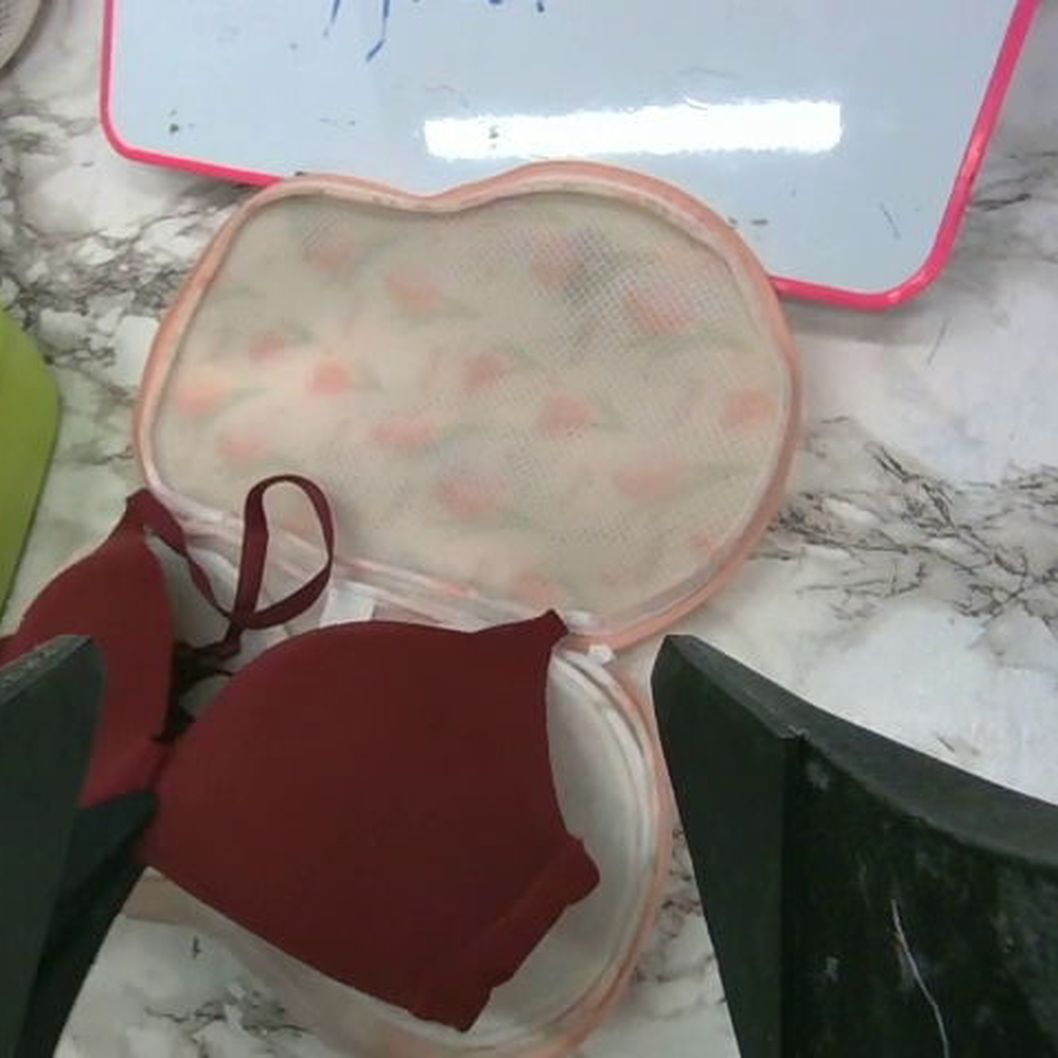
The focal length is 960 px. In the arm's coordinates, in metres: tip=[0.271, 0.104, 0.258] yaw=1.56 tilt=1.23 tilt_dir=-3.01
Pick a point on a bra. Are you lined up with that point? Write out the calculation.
Bra: at (358, 821)
Going straight down, the gripper lands at: (611, 766)
Offset right in the picture ≈ -0.080 m
Offset up in the picture ≈ -0.018 m
Picture right, in the arm's axes = (cos(yaw), sin(yaw)) = (cos(1.56), sin(1.56)) = (0.011, 1.000)
Picture up, in the arm's axes = (-sin(yaw), cos(yaw)) = (-1.000, 0.011)
Move = offset right × picture right + offset up × picture up = -0.080 × (0.011, 1.000) + (-0.018) × (-1.000, 0.011) = (0.017, -0.080) m
Goal = tip + move = (0.271, 0.104) + (0.017, -0.080) = (0.288, 0.024) m
Distance to move = √(0.017² + (-0.080)²) = 0.082 m
Lined up (within 0.02 m)? 0.082 ≥ 0.02, so no
